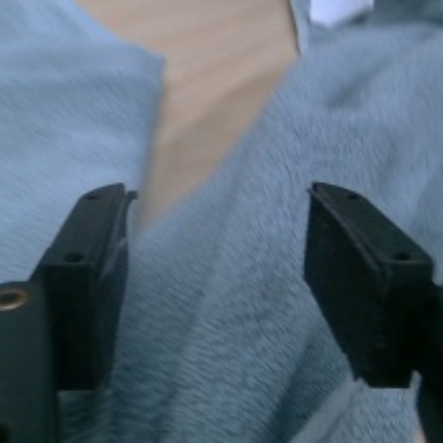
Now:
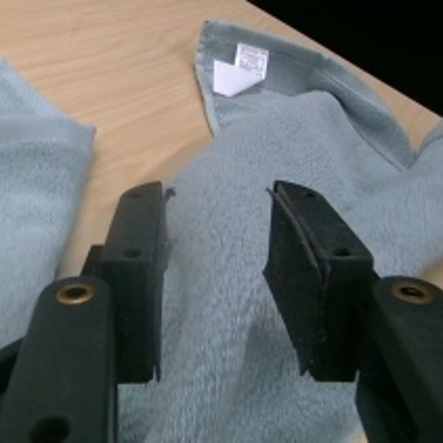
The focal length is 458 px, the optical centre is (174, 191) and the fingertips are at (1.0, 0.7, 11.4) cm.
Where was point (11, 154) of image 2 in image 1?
[73, 86]
